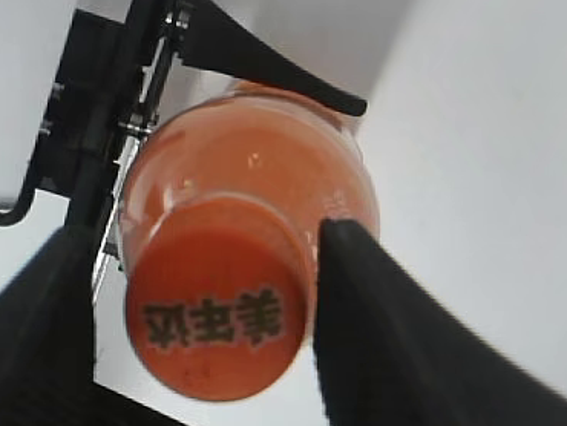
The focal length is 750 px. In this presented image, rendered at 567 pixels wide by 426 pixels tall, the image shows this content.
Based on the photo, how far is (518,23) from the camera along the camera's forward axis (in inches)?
12.98

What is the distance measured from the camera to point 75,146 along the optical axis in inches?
9.22

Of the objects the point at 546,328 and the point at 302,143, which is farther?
the point at 546,328

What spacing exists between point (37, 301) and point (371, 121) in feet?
0.874

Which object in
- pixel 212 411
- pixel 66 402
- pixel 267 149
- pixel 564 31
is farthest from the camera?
pixel 212 411

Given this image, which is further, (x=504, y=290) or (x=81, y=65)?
(x=504, y=290)

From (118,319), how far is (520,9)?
9.18 inches

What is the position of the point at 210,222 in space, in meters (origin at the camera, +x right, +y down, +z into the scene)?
(-0.012, 0.002, 0.120)

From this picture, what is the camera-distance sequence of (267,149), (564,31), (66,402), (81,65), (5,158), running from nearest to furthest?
(66,402) < (267,149) < (5,158) < (81,65) < (564,31)

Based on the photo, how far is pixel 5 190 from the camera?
0.188 metres

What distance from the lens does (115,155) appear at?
0.249 meters

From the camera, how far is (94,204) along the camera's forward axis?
0.857 feet

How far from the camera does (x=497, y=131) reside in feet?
1.122

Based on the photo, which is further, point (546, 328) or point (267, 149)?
point (546, 328)

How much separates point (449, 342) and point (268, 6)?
10.56 inches

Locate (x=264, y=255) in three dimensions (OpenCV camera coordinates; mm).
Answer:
(-3, 6, 119)

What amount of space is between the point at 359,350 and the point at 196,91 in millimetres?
260

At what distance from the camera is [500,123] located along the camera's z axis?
34.1cm

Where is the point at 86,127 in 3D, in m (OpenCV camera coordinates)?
(-0.062, -0.027, 0.232)

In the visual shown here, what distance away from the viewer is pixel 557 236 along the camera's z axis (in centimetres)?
35.3

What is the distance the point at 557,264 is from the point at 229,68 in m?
0.187

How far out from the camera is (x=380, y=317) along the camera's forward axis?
0.091 metres

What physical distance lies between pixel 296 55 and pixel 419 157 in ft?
0.235
